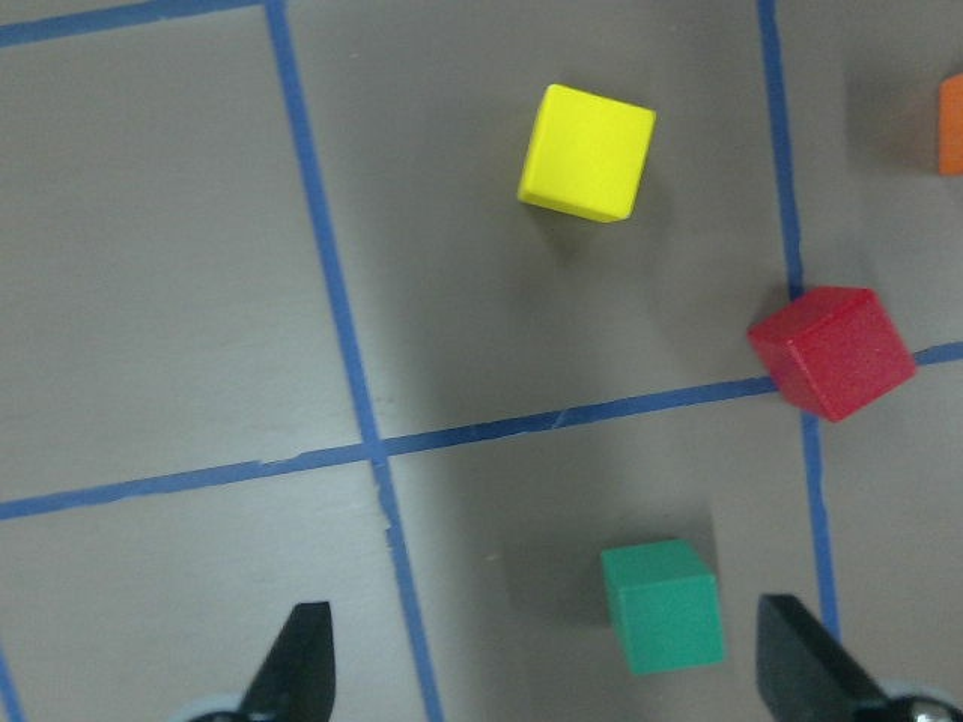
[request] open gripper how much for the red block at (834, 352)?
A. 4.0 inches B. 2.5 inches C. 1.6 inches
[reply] B
